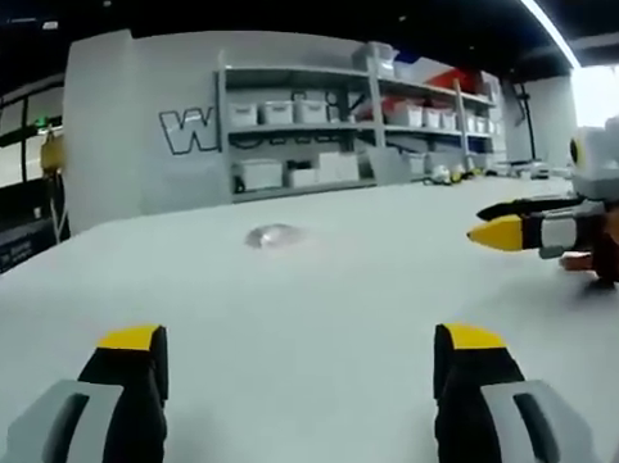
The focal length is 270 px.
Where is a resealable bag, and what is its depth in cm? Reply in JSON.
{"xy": [275, 236], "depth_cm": 44.7}
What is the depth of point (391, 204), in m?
0.741
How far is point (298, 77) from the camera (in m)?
2.603
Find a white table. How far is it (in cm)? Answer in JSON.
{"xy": [308, 300], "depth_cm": 23.5}
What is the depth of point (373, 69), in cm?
268.5
